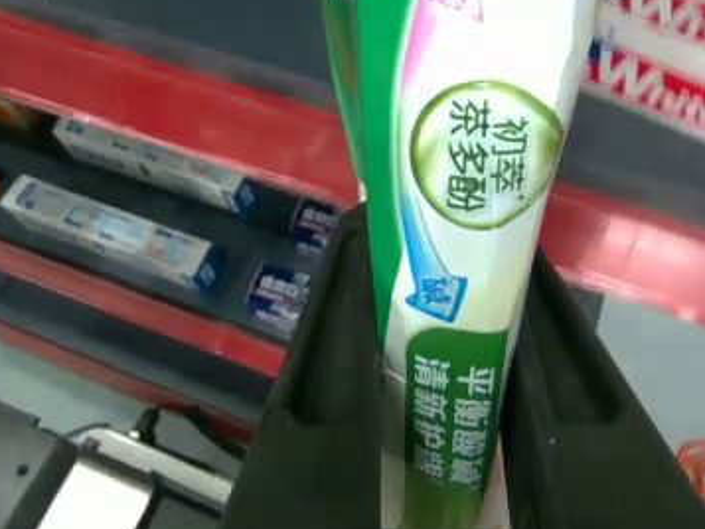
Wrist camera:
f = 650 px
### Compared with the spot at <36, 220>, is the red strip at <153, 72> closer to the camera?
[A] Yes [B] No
[A]

